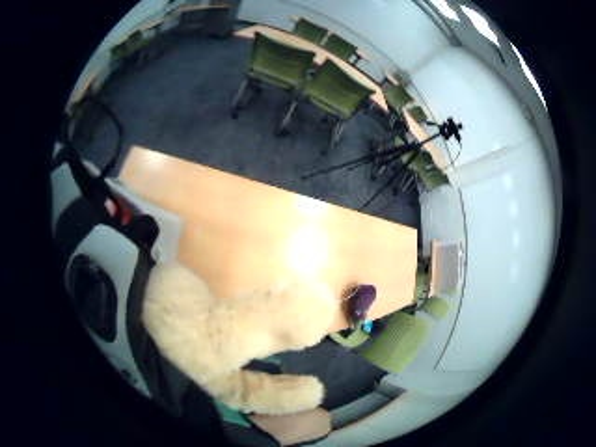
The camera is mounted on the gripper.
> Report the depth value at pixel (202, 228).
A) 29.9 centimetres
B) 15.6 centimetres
A) 29.9 centimetres
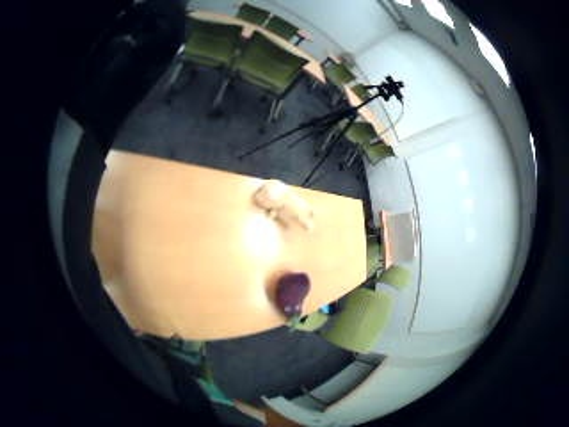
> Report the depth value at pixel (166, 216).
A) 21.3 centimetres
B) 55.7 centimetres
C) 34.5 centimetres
A) 21.3 centimetres
